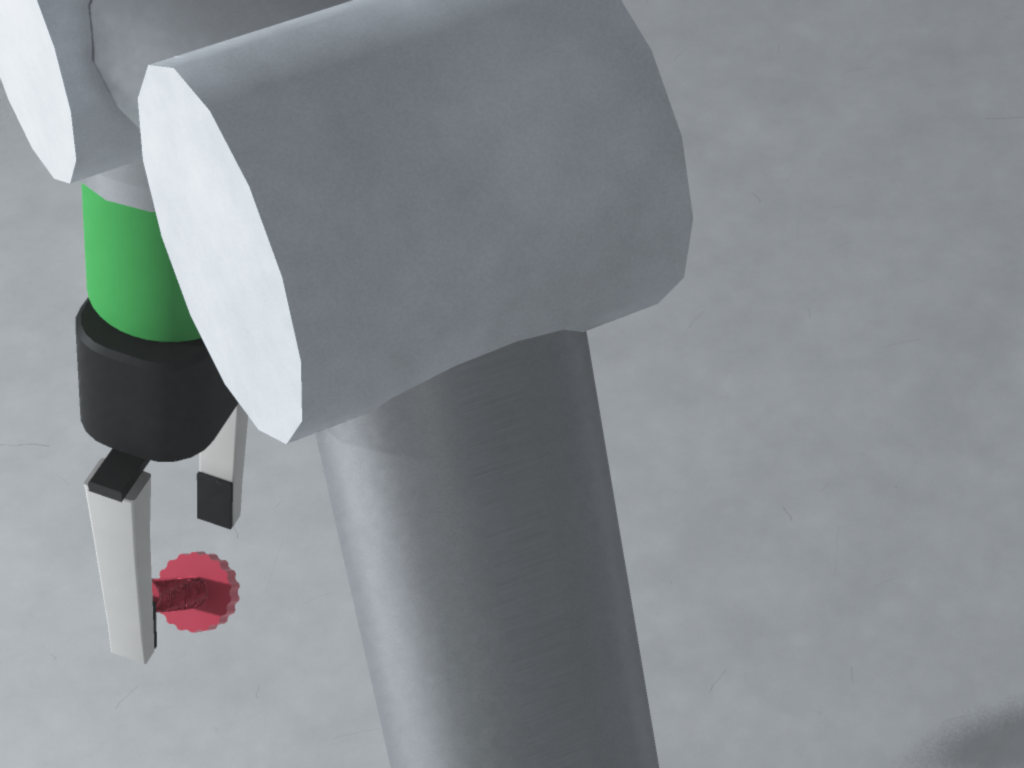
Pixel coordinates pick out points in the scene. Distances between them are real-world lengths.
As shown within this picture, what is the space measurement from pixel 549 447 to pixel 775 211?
1.145 meters

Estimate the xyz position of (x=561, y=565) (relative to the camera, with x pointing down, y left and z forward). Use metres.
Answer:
(0.052, -0.014, 0.730)

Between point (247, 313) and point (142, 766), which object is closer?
point (247, 313)

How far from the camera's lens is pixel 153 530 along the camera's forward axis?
160.6 cm

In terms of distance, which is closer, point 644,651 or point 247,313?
point 247,313

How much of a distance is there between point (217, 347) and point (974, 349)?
1048 mm

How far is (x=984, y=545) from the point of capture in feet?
5.086

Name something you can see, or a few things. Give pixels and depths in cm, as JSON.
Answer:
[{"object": "bolt", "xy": [196, 592], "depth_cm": 120.0}]

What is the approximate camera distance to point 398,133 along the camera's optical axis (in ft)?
2.153

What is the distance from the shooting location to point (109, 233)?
1.004 m

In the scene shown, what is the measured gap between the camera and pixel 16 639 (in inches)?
60.49

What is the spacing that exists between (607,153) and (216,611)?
591 mm

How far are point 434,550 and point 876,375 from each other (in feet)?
3.285

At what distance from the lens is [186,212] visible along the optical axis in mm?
706

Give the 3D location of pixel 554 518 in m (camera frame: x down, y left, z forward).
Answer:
(0.038, -0.012, 0.723)

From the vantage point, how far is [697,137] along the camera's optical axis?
75.51 inches

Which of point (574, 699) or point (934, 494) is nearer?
point (574, 699)

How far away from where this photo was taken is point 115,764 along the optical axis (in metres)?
1.451
